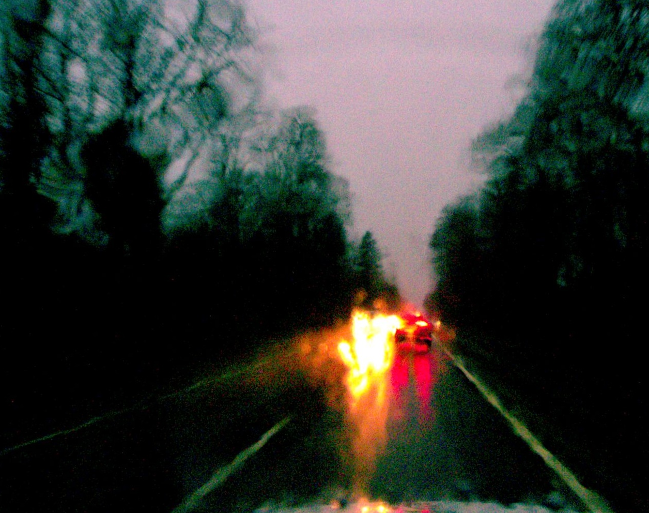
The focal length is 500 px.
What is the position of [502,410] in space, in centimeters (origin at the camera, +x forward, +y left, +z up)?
(735, -276, -236)

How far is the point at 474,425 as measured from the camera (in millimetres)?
6496

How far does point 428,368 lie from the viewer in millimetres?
20249

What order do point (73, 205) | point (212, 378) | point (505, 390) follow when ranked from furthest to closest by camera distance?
1. point (73, 205)
2. point (212, 378)
3. point (505, 390)

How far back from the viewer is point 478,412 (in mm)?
7132

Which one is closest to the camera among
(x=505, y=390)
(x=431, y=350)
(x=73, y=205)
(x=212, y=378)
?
(x=505, y=390)

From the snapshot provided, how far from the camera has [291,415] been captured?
7439mm

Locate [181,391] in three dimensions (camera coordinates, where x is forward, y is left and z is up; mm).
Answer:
(11539, 3159, -2977)

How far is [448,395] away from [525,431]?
10.4 ft

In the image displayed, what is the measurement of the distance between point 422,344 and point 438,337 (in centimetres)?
76

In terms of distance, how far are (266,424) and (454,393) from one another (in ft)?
12.9

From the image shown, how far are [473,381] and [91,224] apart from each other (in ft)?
56.6

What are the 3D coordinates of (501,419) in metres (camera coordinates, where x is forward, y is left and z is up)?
(6.89, -2.59, -2.35)

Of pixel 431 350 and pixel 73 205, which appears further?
pixel 431 350

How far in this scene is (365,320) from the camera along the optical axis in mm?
43375

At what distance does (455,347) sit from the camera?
20311mm

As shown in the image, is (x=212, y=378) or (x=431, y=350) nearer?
(x=212, y=378)

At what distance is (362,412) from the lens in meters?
7.58

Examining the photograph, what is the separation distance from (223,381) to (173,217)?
1680cm

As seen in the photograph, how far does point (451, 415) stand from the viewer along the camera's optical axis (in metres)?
7.22

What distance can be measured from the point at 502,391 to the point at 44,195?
15.5 metres

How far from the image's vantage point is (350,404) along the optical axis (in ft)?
27.0

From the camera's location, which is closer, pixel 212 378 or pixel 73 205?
pixel 212 378
